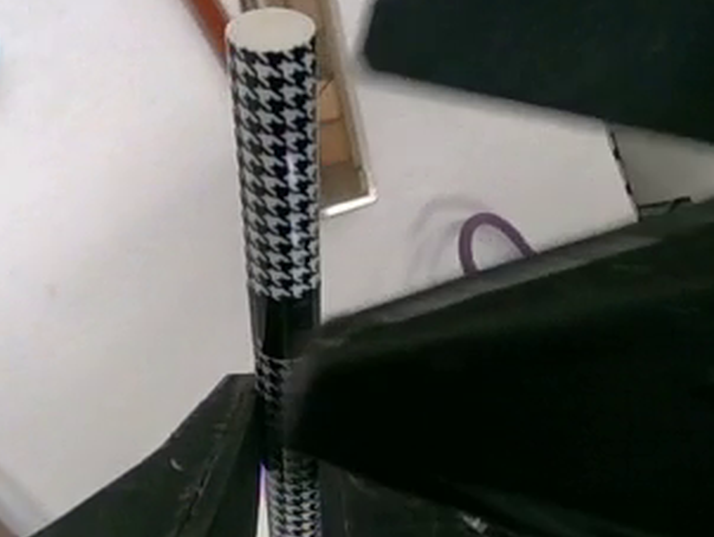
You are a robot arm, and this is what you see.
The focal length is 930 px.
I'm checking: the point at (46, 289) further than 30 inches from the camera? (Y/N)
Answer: N
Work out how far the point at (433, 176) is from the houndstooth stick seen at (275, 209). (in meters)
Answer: The 3D distance between the point at (433, 176) and the houndstooth stick seen at (275, 209) comes to 0.406 meters.
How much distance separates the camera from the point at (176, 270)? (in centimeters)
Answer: The depth of the point at (176, 270) is 38.1 centimeters.
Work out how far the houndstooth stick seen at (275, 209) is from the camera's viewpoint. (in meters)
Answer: The camera sees the houndstooth stick seen at (275, 209) at a depth of 0.105 meters.
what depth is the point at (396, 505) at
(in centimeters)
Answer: The point at (396, 505) lies at roughly 9.2 centimeters from the camera.
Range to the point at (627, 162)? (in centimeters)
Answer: The distance between the lens and the point at (627, 162) is 75.2 centimeters.
